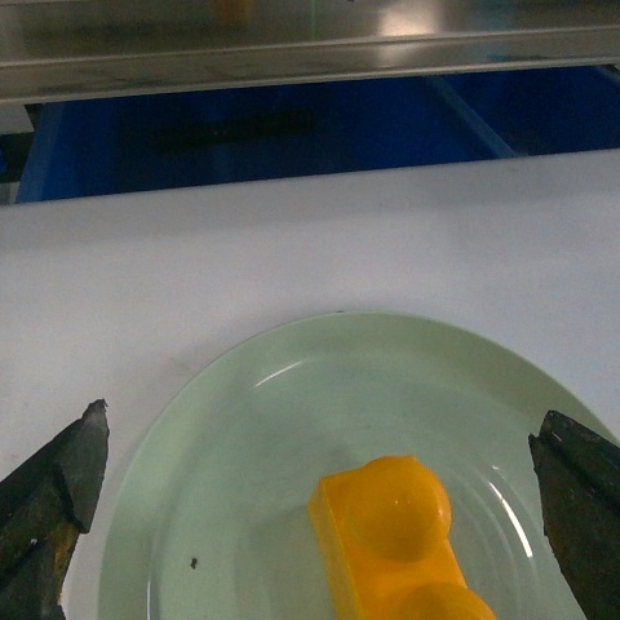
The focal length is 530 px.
Input: Would a 3 centimetres advance of the TCP along its approach vector fall short of the green plate at pixel (233, 491)? Return a boolean.
Output: true
Input: Is the block at pixel (397, 535) less than 8 centimetres from the gripper's fingertips? Return a boolean.
Output: true
Input: To center the gripper on the green plate at pixel (233, 491), go left or right?
Output: left
Input: For the tool to point directly at the green plate at pixel (233, 491), does it move up or down in the camera picture?
Output: down
